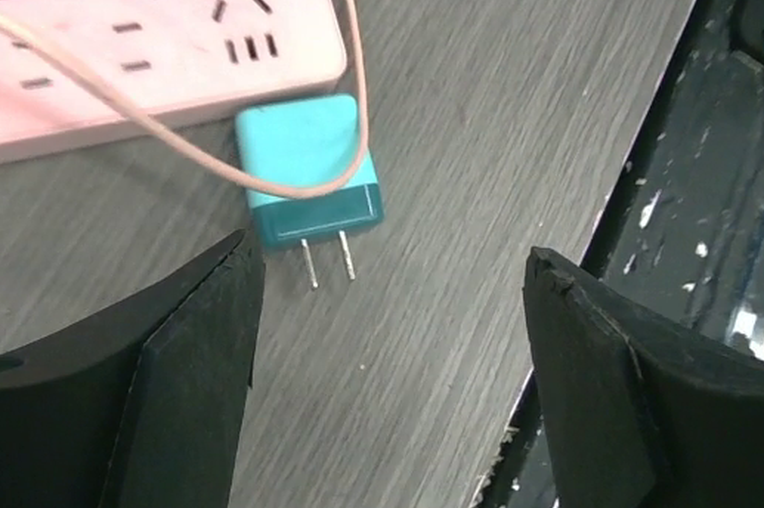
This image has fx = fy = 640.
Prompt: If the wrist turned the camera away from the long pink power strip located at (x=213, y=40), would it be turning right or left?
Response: right

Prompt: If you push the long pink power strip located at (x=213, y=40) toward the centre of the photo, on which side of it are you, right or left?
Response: left

